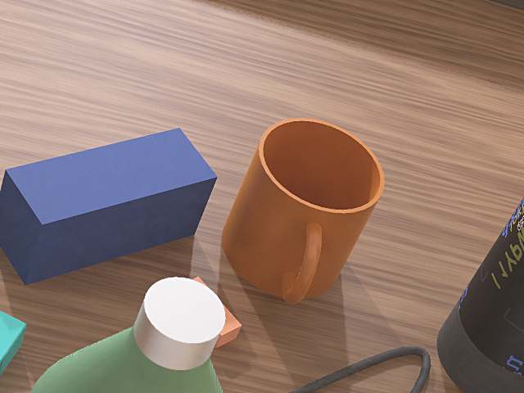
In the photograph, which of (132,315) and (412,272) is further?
(412,272)

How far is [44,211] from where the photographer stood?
0.824 m

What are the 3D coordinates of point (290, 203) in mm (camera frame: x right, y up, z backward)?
(19, -5, -863)

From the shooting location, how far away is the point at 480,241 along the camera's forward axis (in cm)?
102.7

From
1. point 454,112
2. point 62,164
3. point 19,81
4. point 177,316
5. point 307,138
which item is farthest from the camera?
point 454,112

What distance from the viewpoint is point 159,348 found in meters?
0.460

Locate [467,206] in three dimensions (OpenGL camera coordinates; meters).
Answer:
(0.166, -0.008, -1.052)

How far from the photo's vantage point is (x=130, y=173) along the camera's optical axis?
2.861 ft

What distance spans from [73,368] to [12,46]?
0.564 m

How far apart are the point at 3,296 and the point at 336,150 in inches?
10.15

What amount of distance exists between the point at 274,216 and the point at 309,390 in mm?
118

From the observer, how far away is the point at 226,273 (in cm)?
91.9

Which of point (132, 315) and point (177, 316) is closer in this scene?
point (177, 316)

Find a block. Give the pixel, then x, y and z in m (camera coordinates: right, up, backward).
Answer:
[101, 204], at (-0.104, -0.005, -0.844)

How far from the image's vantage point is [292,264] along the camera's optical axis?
0.896 meters

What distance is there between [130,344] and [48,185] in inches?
15.12

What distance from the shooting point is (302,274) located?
85.4 centimetres

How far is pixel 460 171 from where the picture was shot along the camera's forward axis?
1081mm
